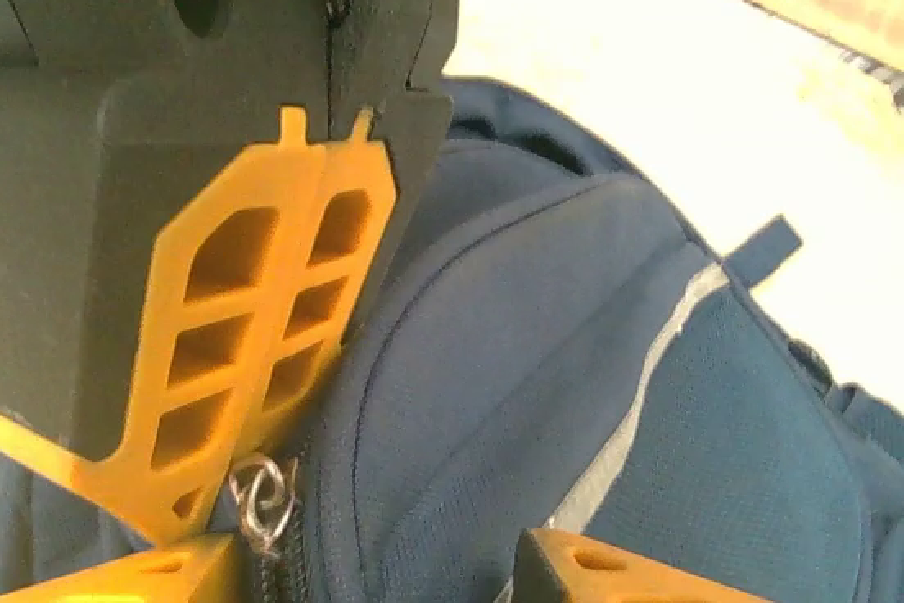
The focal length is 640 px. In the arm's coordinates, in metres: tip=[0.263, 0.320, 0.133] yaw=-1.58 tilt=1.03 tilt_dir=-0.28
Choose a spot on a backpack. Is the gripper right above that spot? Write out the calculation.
Backpack: at (560, 364)
Going straight down, the gripper lands at: (389, 572)
Offset right in the image ~ 0.042 m
Offset up in the image ~ 0.044 m
Image right, in the arm's axes = (cos(yaw), sin(yaw)) = (cos(-1.58), sin(-1.58)) = (-0.009, -1.000)
Image up, in the arm's axes = (-sin(yaw), cos(yaw)) = (1.000, -0.009)
Move = offset right * image right + offset up * image up = 0.042 * (-0.009, -1.000) + 0.044 * (1.000, -0.009) = (0.044, -0.042) m
Goal = tip + move = (0.263, 0.320) + (0.044, -0.042) = (0.307, 0.278) m
Length of the move = sqrt(0.044**2 + (-0.042)**2) = 0.061 m
Lined up (within 0.02 m)? 0.061 >= 0.02, so no
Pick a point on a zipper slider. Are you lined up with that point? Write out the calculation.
Zipper slider: at (261, 487)
Going straight down, the gripper lands at: (389, 572)
Offset right in the image ~ -0.020 m
Offset up in the image ~ 0.010 m
Image right, in the arm's axes = (cos(yaw), sin(yaw)) = (cos(-1.58), sin(-1.58)) = (-0.009, -1.000)
Image up, in the arm's axes = (-sin(yaw), cos(yaw)) = (1.000, -0.009)
Move = offset right * image right + offset up * image up = -0.020 * (-0.009, -1.000) + 0.010 * (1.000, -0.009) = (0.010, 0.020) m
Goal = tip + move = (0.263, 0.320) + (0.010, 0.020) = (0.273, 0.340) m
Length of the move = sqrt(0.010**2 + 0.020**2) = 0.022 m
Lined up (within 0.02 m)? 0.022 >= 0.02, so no
